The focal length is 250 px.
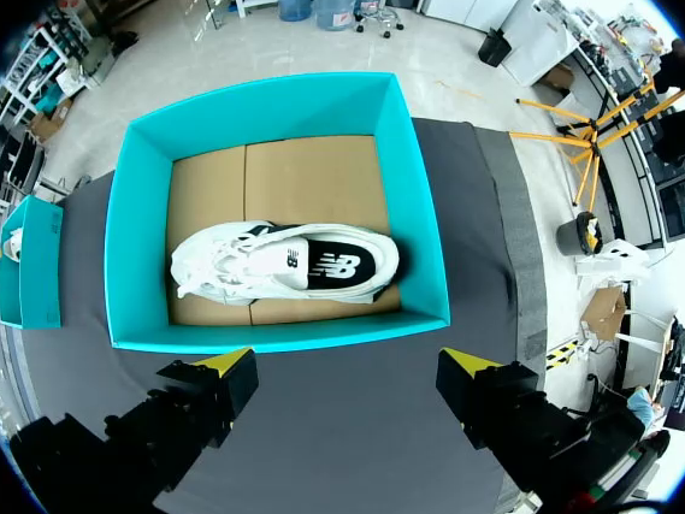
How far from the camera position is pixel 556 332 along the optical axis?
115.0 centimetres

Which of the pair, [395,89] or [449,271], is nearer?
[395,89]

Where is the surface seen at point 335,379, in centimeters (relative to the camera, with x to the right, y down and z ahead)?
(-1.1, 17.5, 33.2)

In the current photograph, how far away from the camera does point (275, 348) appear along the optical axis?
0.20 metres

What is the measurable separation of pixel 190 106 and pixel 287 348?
313mm

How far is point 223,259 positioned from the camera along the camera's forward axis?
256 mm

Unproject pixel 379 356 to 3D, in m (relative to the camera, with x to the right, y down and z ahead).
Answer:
(0.053, 0.143, 0.340)

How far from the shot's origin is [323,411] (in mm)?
324

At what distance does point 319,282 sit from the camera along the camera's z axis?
11.68 inches

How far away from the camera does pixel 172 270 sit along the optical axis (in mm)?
282

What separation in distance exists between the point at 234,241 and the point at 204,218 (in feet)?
0.45

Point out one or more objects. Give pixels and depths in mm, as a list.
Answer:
- white shoe (288, 266): 254 mm

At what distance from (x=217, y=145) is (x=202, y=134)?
4.0 centimetres

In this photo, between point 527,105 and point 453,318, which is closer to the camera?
point 453,318

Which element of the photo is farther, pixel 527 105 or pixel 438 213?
pixel 527 105

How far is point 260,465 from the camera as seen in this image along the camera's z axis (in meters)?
0.30

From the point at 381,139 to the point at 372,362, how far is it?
32.9 centimetres

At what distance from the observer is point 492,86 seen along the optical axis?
1.39 metres
